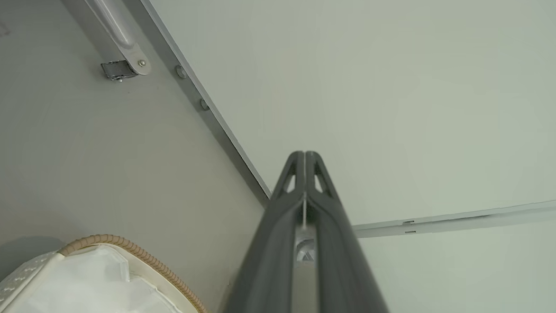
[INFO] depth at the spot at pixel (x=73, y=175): 17.5 inches
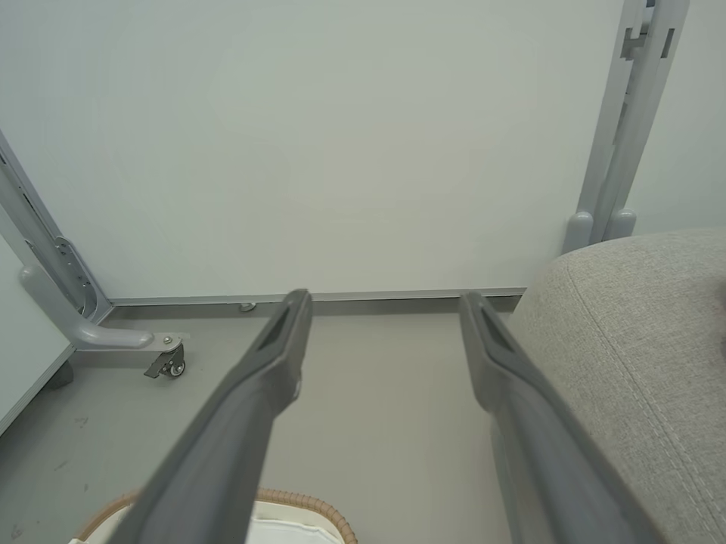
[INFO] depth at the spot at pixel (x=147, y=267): 29.0 inches
